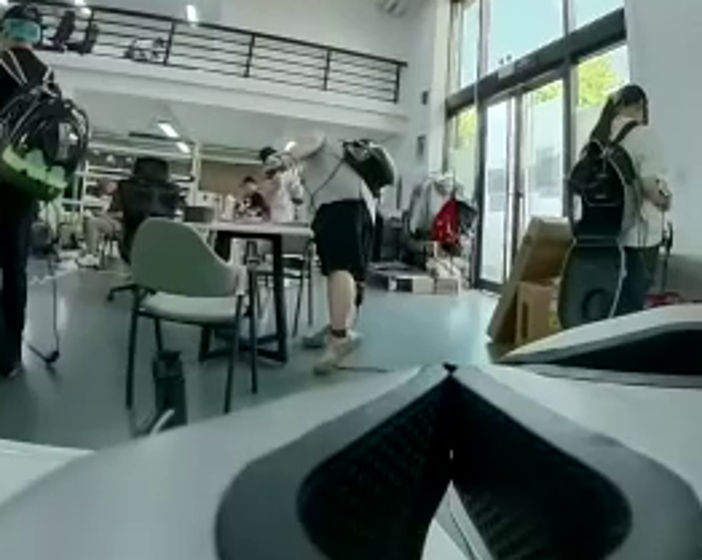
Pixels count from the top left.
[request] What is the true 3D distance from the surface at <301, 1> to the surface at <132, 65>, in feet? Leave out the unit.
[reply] 9.0
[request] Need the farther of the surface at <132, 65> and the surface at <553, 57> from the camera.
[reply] surface at <132, 65>
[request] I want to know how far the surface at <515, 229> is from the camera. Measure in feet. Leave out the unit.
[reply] 13.6
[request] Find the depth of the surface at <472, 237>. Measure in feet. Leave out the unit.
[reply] 15.6
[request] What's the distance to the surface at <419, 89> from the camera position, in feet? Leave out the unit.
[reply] 18.6
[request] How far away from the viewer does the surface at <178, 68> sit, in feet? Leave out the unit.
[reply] 17.0
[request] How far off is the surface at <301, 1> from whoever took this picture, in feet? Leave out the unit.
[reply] 18.0
